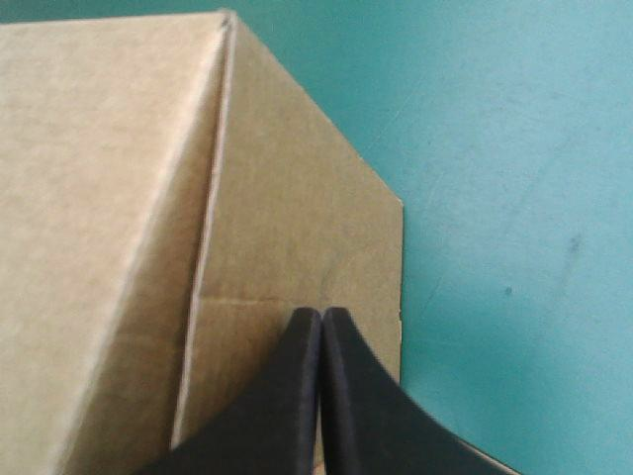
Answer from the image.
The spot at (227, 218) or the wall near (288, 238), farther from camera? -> The wall near (288, 238).
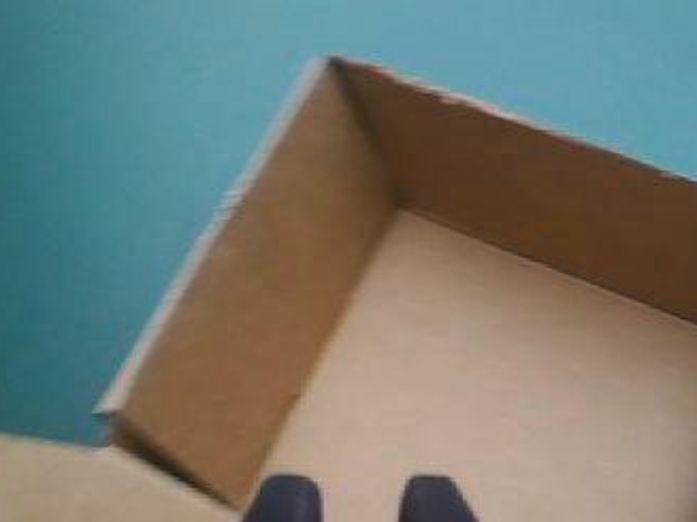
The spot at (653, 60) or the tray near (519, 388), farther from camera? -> The spot at (653, 60).
